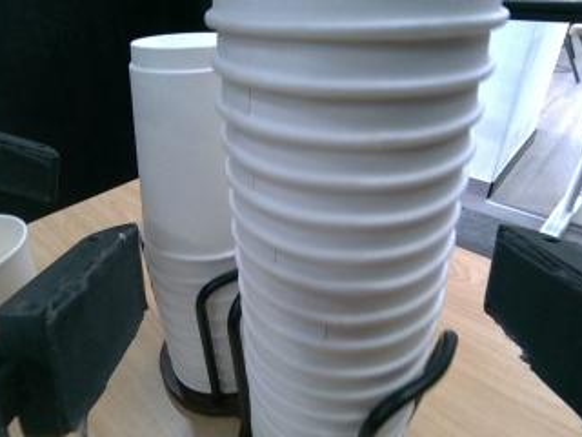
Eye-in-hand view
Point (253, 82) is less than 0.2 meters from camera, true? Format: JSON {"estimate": true}
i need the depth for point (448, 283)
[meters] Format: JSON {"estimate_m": 0.39}
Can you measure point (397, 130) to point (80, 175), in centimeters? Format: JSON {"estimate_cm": 132}
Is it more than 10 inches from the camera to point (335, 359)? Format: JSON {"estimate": false}
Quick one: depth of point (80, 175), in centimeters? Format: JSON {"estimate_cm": 122}
